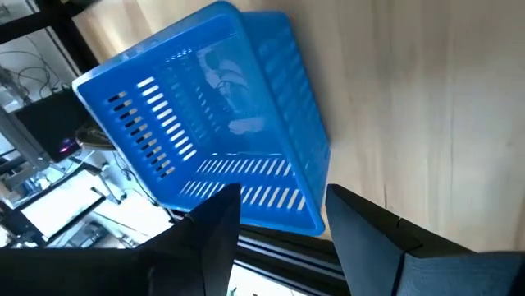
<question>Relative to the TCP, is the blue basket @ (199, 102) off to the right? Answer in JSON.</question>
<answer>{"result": false}</answer>
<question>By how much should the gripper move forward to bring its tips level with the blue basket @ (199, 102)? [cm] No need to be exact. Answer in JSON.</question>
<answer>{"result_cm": 12}</answer>
